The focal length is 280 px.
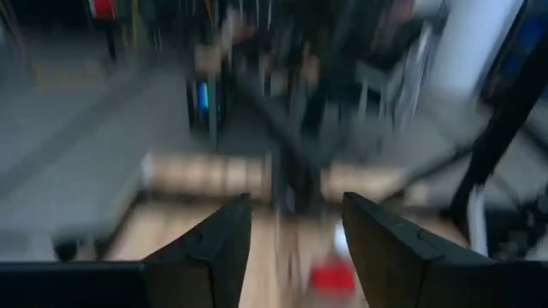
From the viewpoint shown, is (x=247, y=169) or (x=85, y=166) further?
(x=85, y=166)

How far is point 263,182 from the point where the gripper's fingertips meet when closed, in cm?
60.6

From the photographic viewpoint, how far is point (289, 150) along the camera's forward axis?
0.569 meters

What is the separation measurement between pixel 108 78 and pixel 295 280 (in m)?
3.785

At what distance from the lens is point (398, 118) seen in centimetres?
215.3

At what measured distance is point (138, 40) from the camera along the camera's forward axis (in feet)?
12.674

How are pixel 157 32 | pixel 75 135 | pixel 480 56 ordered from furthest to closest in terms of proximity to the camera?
pixel 157 32 > pixel 480 56 > pixel 75 135

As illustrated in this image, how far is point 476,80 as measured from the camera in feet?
11.156

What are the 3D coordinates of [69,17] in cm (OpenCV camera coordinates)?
(-282.9, -191.4, 376.5)

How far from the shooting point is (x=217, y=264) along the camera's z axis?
0.061 meters

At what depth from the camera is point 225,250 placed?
6.7 cm

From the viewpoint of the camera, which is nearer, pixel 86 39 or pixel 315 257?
pixel 315 257

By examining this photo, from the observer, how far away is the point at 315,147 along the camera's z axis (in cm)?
56.2

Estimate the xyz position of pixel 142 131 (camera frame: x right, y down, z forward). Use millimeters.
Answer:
(-1188, -227, 2464)

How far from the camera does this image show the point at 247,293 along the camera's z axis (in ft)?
1.539

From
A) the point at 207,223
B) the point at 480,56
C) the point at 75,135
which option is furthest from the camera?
the point at 480,56

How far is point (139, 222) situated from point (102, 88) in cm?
322.2

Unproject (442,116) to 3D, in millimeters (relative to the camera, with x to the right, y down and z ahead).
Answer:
(1879, -452, 3105)

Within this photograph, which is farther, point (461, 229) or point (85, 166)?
point (85, 166)

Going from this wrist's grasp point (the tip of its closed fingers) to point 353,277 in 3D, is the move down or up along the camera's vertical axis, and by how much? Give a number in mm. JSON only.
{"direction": "down", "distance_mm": 161}

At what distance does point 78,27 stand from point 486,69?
5386mm

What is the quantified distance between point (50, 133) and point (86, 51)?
2.285 meters

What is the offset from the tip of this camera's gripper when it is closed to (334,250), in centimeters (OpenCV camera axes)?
(8.5, 13.2, 33.9)

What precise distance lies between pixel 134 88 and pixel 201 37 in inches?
49.06

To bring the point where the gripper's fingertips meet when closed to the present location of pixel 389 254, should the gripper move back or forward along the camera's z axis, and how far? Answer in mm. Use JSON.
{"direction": "back", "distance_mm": 38}

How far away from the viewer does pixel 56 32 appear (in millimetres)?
3854

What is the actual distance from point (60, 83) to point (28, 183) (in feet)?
6.176
